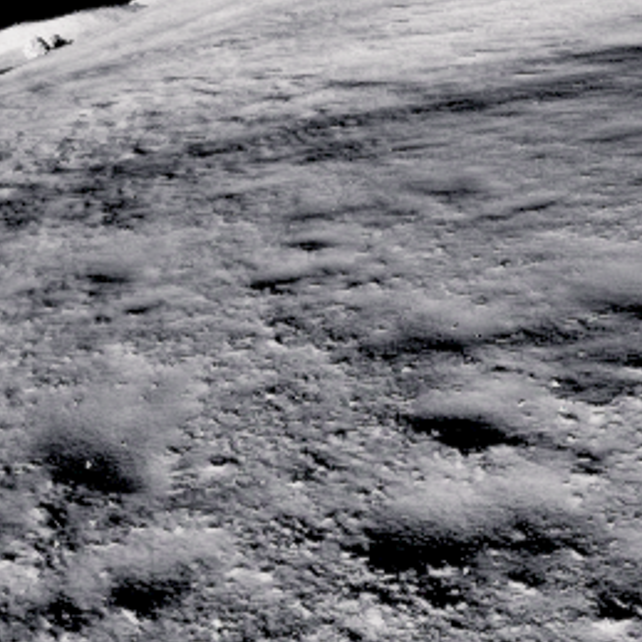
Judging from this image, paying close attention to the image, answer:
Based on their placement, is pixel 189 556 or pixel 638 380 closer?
pixel 189 556

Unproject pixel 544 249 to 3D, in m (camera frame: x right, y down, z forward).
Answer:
(1.91, -0.71, 7.34)

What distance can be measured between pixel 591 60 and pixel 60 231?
10813mm

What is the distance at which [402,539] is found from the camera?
4.22 metres

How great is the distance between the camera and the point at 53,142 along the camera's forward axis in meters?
21.7

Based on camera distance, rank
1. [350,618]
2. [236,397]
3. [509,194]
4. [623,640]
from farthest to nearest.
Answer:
[509,194] → [236,397] → [350,618] → [623,640]

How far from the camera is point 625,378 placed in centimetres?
521

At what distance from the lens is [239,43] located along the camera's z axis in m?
33.0

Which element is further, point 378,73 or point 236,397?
point 378,73

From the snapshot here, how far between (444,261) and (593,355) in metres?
2.23

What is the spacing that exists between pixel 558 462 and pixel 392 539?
1.01 meters

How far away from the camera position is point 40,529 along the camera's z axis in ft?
15.7

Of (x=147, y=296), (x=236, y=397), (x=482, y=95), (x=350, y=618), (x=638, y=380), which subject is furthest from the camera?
(x=482, y=95)

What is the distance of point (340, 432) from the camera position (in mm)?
5191

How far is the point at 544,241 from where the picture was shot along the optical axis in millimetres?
7507

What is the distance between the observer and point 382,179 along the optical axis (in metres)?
10.7

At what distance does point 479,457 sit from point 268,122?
13534 millimetres

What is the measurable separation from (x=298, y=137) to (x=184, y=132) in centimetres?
459

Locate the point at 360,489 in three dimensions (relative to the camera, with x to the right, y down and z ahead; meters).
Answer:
(0.18, 0.87, 4.64)

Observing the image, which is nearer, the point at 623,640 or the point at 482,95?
the point at 623,640

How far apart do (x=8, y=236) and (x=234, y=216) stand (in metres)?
4.17

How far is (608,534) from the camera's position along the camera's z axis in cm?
405

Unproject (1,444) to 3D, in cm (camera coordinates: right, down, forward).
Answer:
(-238, 88, 581)
